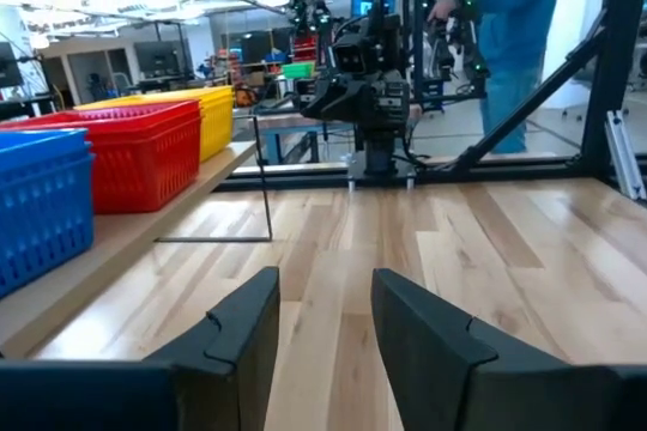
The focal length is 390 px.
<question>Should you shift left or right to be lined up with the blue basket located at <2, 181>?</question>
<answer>I'm going with left.</answer>
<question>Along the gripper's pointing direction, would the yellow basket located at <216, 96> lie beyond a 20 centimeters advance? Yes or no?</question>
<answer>yes</answer>
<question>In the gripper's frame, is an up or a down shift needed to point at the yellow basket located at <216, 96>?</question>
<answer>For pointing at the yellow basket located at <216, 96>, the required vertical shift in the gripper frame is up.</answer>
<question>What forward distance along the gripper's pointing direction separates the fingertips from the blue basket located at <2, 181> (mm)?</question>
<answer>That'd be 82 millimeters.</answer>
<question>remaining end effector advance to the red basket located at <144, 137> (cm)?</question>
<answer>The red basket located at <144, 137> is 17.6 centimeters ahead.</answer>
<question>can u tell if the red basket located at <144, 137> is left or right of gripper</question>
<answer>From what I can see, left.</answer>
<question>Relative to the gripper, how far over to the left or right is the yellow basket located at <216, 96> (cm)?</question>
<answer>Should be 10.4 centimeters left.</answer>
